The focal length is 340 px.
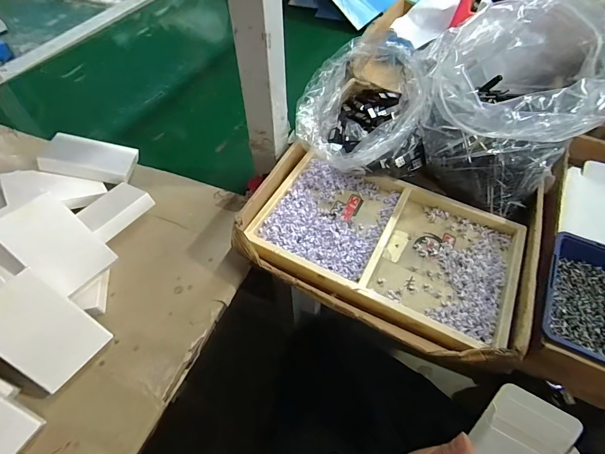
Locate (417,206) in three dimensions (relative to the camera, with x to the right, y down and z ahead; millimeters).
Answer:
(166, -30, 486)

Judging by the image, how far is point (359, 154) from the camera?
476mm

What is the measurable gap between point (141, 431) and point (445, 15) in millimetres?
1003

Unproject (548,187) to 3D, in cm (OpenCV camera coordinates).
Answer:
(36.4, -5.8, 49.3)

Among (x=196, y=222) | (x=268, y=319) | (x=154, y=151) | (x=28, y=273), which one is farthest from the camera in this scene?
(x=268, y=319)

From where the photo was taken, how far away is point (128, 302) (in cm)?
41.9

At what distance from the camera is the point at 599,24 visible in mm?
391

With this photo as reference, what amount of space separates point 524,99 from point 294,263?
323 mm

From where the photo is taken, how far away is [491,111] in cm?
35.5

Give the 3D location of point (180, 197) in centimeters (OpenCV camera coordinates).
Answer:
(-17.9, -4.4, 50.7)

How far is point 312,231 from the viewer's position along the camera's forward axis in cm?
45.1

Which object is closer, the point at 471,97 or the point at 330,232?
the point at 471,97

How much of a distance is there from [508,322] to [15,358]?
50.2 cm

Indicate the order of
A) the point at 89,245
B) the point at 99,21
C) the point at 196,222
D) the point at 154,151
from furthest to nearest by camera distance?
the point at 99,21 > the point at 154,151 > the point at 196,222 > the point at 89,245

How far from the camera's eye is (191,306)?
0.413 metres

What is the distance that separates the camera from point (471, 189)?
1.507ft

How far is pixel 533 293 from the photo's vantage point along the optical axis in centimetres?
36.0

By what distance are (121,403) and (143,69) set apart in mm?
693

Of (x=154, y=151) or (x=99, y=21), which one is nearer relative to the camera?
(x=154, y=151)

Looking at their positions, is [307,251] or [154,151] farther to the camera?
[154,151]

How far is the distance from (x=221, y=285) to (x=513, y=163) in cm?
39.7

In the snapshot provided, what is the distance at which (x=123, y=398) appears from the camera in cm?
35.6

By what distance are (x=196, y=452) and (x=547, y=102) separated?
1054mm
